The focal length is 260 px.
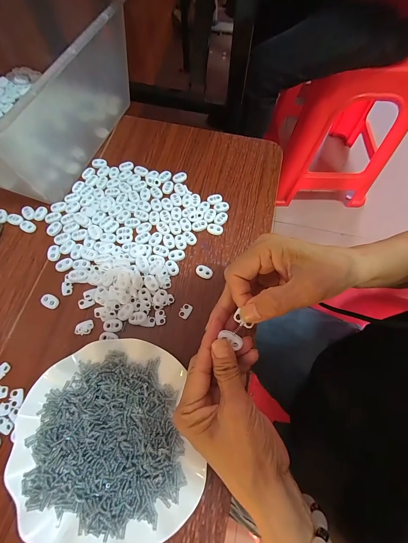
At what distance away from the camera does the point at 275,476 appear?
177 millimetres

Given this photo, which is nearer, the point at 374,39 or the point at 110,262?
the point at 110,262

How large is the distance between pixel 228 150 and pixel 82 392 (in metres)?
0.41

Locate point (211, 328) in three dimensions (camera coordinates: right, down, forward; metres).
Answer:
(0.006, 0.050, 0.226)

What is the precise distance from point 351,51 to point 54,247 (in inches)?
28.13

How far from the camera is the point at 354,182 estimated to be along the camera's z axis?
2.924ft

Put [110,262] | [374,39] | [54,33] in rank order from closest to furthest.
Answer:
1. [110,262]
2. [54,33]
3. [374,39]

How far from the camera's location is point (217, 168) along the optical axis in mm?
412

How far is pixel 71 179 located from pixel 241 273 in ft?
1.06

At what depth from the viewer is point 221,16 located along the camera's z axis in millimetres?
1378

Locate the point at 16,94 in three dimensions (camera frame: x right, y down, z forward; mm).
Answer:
(-333, -314, 456)

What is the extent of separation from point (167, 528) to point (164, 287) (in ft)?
0.76

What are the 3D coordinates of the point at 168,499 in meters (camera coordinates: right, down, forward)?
(-0.033, 0.209, 0.235)

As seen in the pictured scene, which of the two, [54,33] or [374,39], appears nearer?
[54,33]

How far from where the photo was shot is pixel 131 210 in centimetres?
37.3

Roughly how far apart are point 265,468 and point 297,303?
0.12m

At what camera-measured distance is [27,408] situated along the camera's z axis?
0.26 meters

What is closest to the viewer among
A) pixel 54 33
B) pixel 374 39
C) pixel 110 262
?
pixel 110 262

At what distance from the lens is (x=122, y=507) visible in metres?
0.23

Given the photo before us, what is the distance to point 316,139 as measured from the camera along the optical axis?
0.82 m

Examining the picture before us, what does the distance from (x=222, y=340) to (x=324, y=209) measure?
0.96 metres

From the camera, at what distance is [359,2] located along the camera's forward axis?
46.4 centimetres

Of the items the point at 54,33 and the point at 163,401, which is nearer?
the point at 163,401
